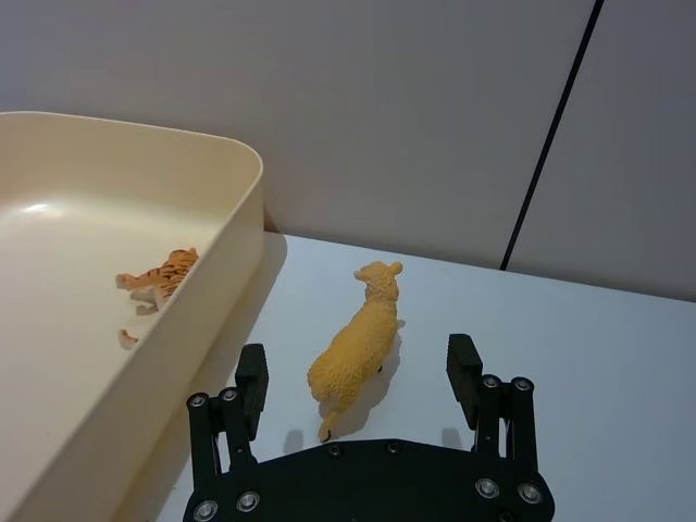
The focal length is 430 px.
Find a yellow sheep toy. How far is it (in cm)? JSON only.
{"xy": [364, 327], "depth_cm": 21.5}
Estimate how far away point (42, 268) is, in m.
0.308
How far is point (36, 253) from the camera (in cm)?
31.9
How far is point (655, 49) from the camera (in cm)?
21.4
